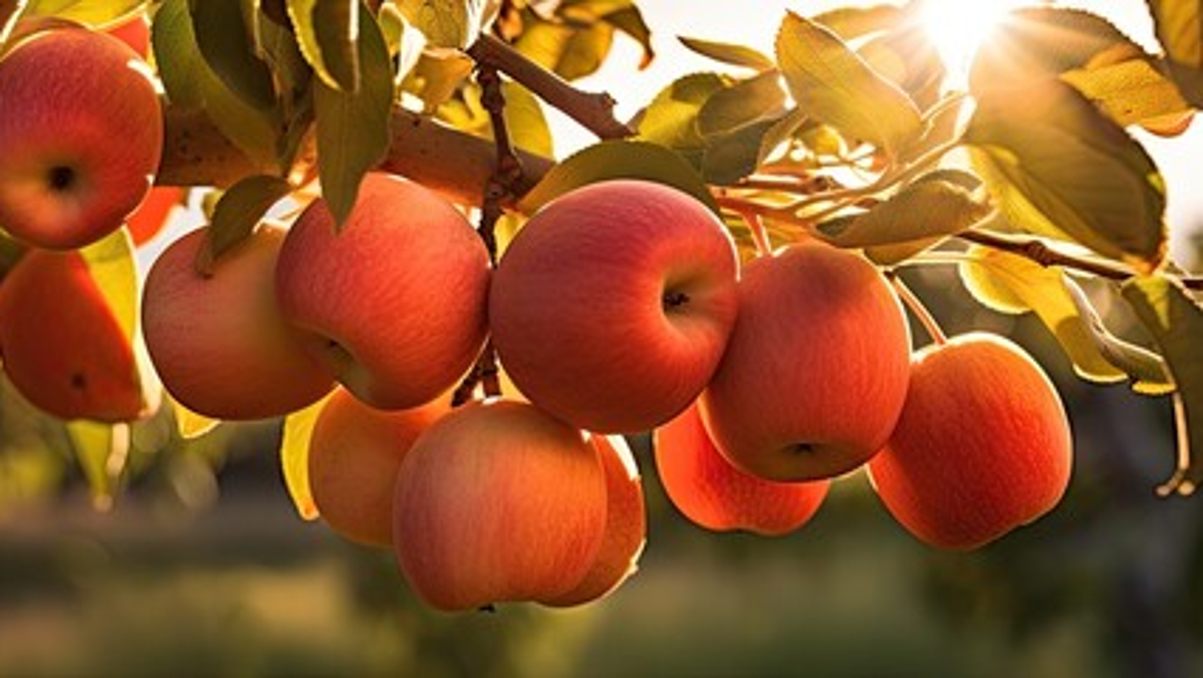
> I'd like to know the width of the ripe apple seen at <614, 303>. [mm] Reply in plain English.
The real-world width of the ripe apple seen at <614, 303> is close to 72 mm.
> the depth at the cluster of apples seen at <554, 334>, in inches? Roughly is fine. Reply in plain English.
The z-distance from the camera to the cluster of apples seen at <554, 334> is 35 in.
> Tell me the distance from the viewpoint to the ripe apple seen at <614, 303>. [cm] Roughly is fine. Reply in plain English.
Measured from the camera, the ripe apple seen at <614, 303> is 91 cm away.
